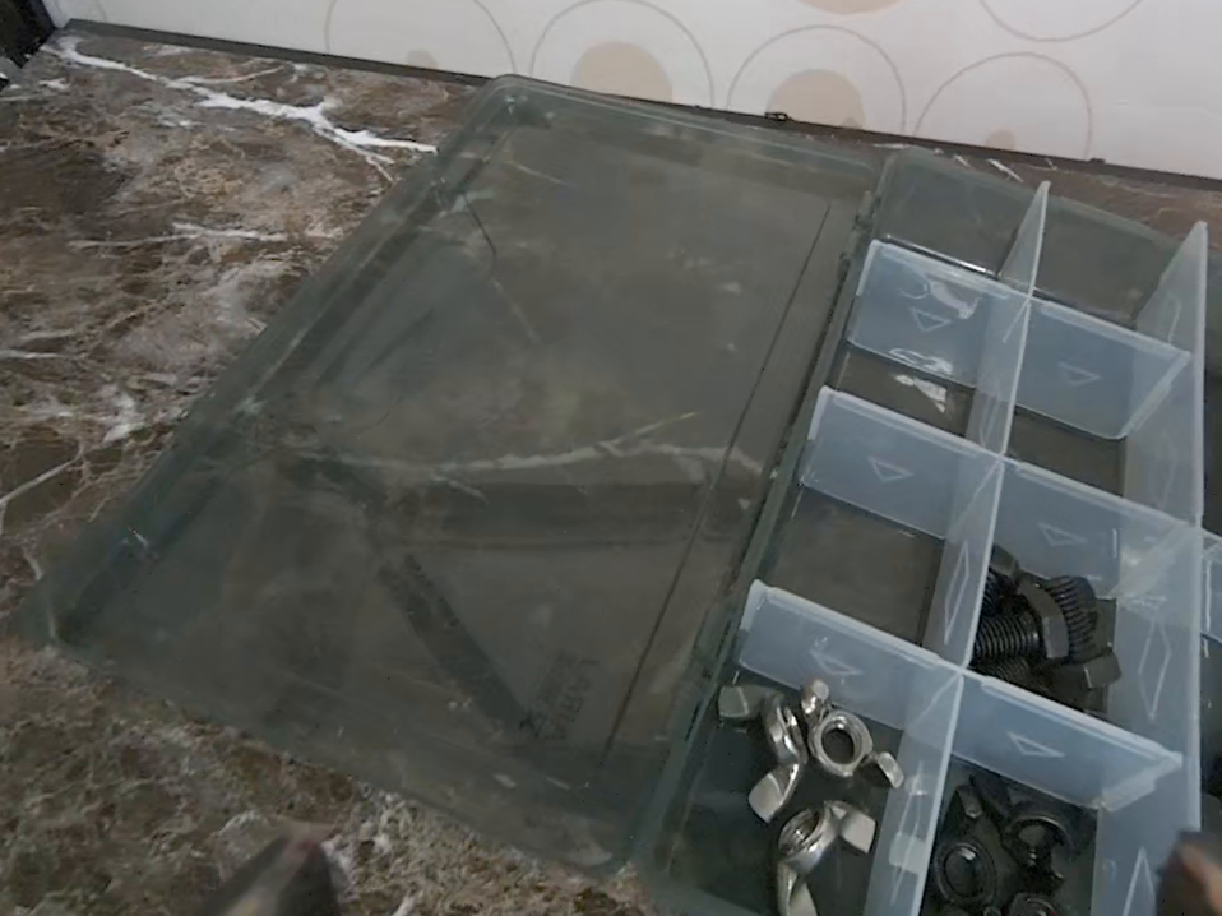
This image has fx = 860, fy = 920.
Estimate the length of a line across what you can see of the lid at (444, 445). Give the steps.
Real size ~ 30.9 cm
Opposite edges: (318, 761), (586, 94)
Size in pixels = sqrt((586 - 318)**2 + (761 - 94)**2) = 719 px
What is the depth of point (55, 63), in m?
0.421
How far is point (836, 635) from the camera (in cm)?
24.5
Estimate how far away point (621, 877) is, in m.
0.251
